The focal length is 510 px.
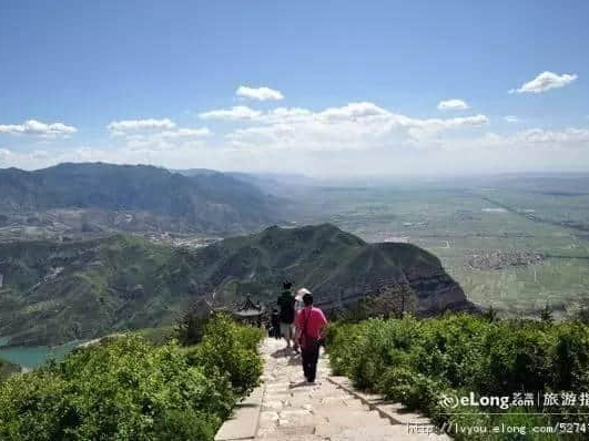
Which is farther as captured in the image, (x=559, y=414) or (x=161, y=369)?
(x=161, y=369)

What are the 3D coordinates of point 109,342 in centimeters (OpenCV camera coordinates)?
(-447, 297, 1217)

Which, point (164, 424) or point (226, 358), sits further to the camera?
point (226, 358)

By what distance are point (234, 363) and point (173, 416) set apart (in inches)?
176

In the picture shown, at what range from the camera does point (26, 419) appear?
738cm

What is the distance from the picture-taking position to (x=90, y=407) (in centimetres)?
721

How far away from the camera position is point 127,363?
29.6 ft

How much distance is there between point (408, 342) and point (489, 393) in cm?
372

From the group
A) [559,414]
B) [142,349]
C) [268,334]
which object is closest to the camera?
[559,414]

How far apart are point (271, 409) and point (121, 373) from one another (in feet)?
11.4

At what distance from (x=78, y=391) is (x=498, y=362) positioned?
6804mm

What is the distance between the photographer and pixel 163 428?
7.14 meters

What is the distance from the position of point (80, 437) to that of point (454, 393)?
18.9 feet

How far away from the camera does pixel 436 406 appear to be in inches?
324

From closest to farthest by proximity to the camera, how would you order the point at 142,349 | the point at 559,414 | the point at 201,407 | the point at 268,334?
the point at 559,414 → the point at 201,407 → the point at 142,349 → the point at 268,334

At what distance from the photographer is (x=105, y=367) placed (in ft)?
30.6

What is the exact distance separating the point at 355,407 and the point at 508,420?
3.91 metres

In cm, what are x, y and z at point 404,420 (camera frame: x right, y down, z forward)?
(179, 327, 826)

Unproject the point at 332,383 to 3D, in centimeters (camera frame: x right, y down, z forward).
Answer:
(102, 443, 1367)

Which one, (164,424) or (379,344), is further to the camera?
(379,344)

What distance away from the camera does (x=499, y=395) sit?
8445 mm

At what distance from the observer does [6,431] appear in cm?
737

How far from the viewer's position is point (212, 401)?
941 centimetres
